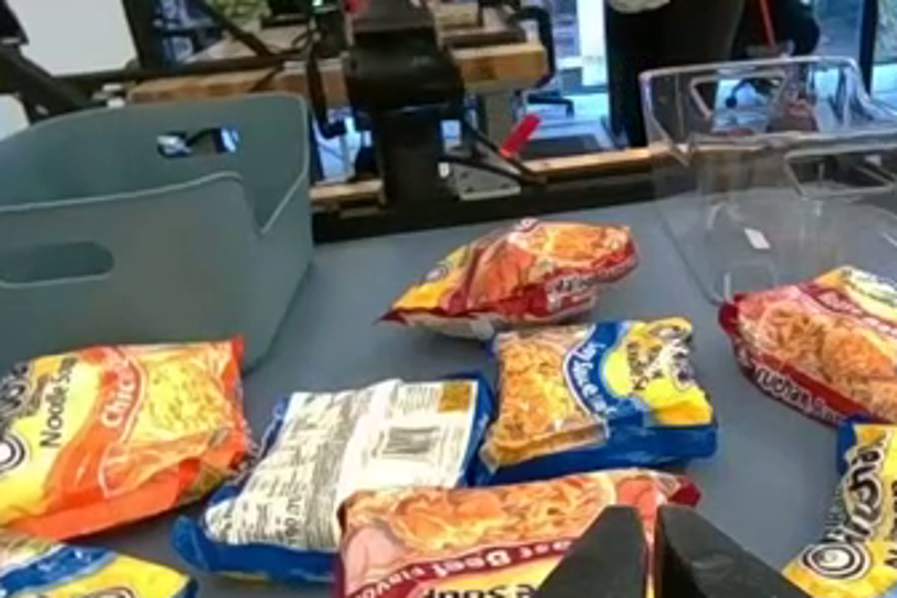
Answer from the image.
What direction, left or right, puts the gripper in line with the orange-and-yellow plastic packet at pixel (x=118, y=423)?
That's left.

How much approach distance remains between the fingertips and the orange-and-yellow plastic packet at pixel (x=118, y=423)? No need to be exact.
0.25 m.

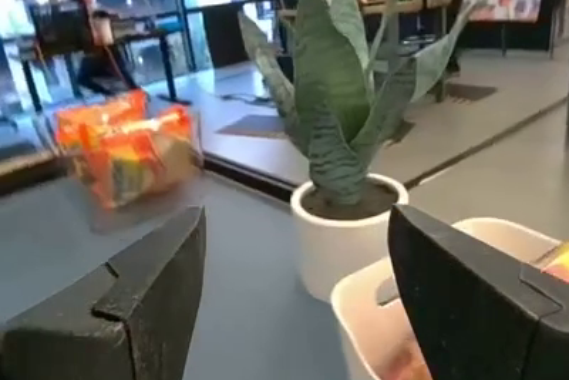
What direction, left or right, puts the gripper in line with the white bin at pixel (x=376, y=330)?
That's right.

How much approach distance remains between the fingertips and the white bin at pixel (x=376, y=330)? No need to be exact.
0.13 m.

